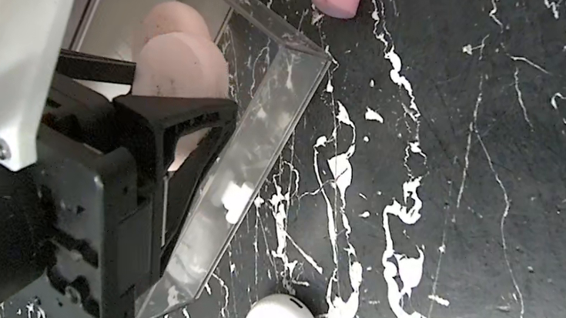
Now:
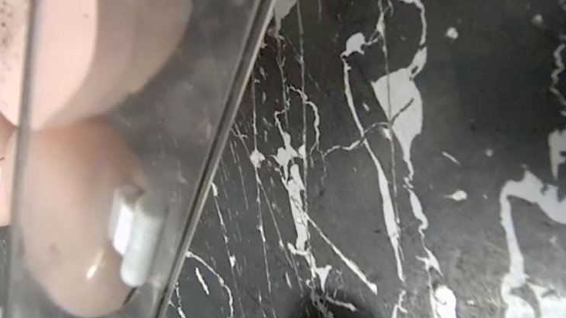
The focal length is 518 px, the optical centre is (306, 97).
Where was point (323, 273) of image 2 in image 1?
[291, 266]
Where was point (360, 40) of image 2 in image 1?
[323, 139]
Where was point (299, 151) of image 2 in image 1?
[286, 196]
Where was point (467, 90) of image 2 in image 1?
[371, 164]
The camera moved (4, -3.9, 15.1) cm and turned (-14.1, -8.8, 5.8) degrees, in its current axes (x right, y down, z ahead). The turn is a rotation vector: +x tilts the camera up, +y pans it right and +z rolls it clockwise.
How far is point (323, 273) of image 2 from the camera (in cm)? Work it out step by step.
Match in image 1: (291, 266)
Lens distortion: small, but non-square pixels can throw off triangulation
Estimated depth ≈ 17.0 cm
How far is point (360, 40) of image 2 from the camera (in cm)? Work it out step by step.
Match in image 1: (323, 139)
Lens distortion: small
With the camera's turn undone = (323, 139) rotated by (14.1, 8.8, -5.8) degrees = (402, 4)
Shift in x = 402 − 360 = 42 px
Pixels from centre = 402 − 306 = 96 px
Depth = (focal length × move right − pixels from centre × move ahead) ÷ shift = (518 × 4 − 96 × 15.1) ÷ 42 = (2072 − 1449.6) ÷ 42 = 622.4 ÷ 42 = 14.8 cm
